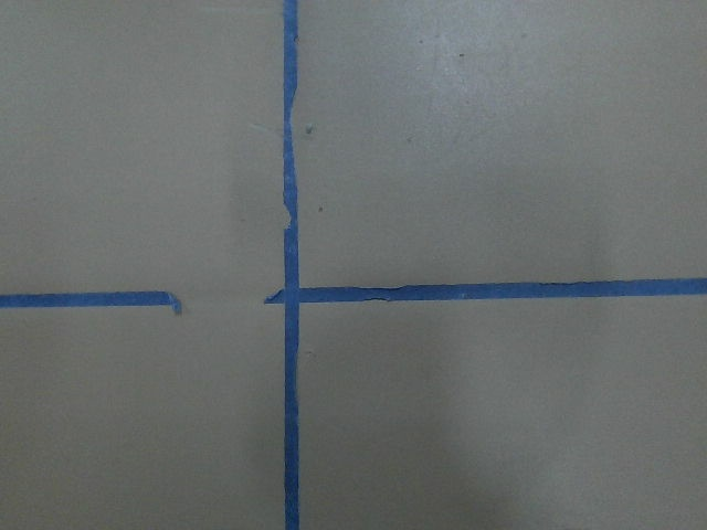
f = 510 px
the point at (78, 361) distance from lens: 363 mm.
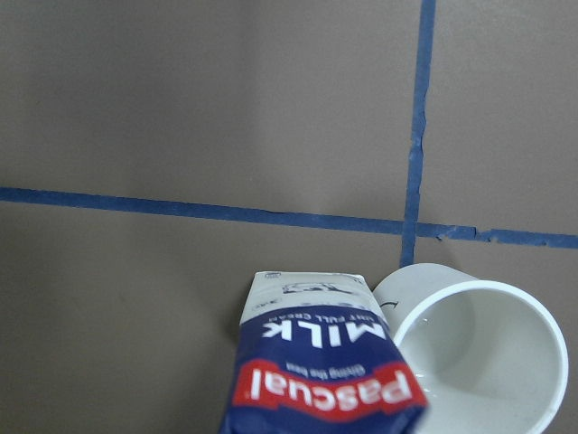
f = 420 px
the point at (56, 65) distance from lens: 285 mm.
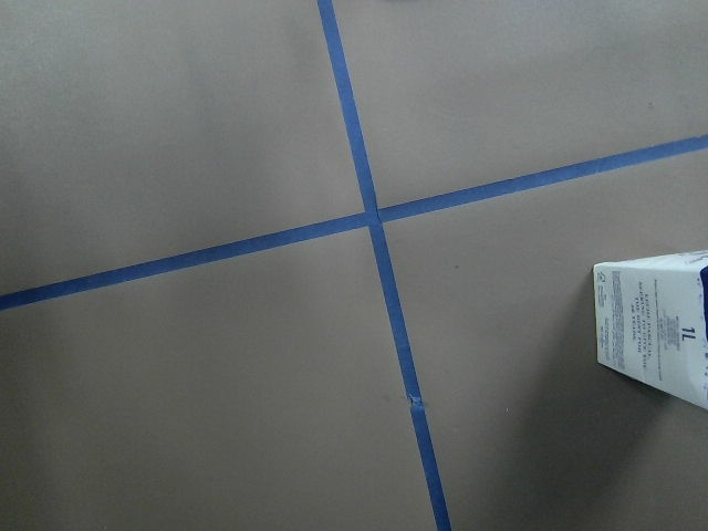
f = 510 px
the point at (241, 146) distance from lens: 354 mm.
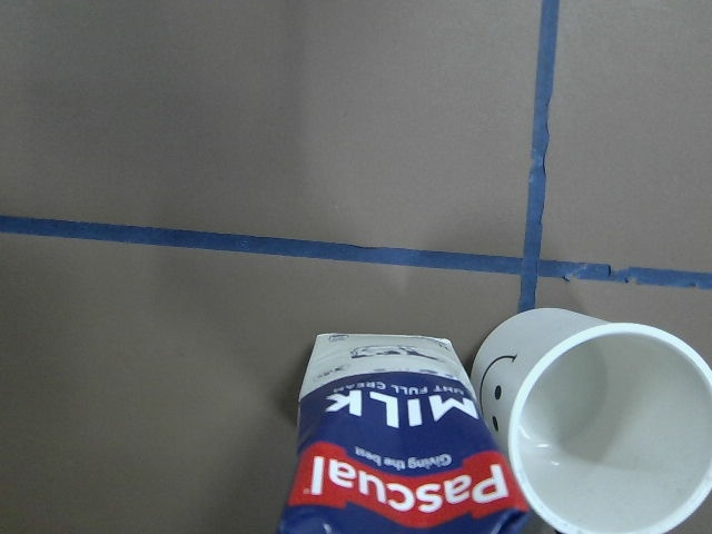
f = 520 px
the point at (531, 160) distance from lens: 297 mm.
